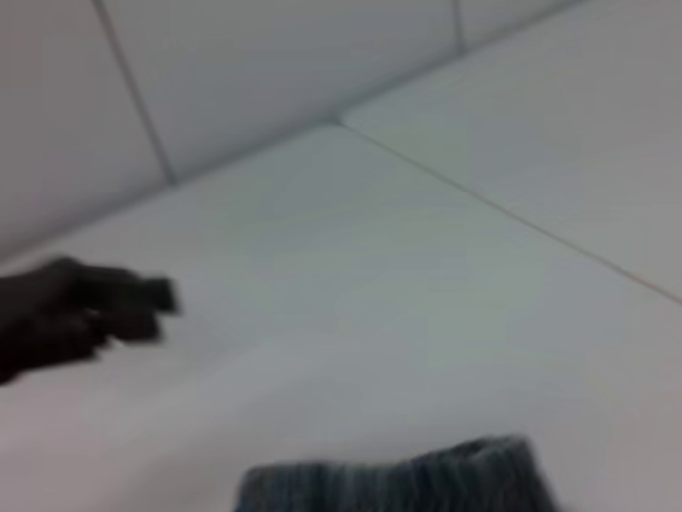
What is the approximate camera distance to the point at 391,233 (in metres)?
0.63

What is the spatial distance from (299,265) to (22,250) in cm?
31.7

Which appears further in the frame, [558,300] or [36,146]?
[36,146]

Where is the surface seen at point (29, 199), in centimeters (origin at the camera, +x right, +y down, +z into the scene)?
(-30.9, -5.6, 74.1)

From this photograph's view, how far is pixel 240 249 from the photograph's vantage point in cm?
66.1

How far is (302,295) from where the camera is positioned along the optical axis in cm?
58.2

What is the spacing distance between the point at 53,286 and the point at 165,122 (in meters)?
0.40

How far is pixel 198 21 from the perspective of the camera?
2.430ft

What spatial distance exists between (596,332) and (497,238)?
0.13 meters

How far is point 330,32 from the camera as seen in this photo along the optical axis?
0.82 metres

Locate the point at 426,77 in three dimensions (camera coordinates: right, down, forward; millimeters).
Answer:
(105, -218, 893)

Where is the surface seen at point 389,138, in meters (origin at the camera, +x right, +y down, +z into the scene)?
(0.052, -0.126, 0.781)

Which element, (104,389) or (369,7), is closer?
(104,389)

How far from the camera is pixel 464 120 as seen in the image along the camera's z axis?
2.530 ft

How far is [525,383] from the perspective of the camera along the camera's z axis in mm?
449

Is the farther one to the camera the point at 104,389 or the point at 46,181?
the point at 46,181

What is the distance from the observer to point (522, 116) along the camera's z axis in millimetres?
743

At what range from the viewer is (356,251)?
61.7 cm

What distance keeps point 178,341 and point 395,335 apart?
173 millimetres

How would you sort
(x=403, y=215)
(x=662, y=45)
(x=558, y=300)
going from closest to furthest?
(x=558, y=300) → (x=403, y=215) → (x=662, y=45)

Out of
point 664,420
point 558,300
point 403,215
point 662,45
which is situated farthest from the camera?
point 662,45

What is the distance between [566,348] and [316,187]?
0.34m

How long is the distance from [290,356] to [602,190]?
0.29 meters
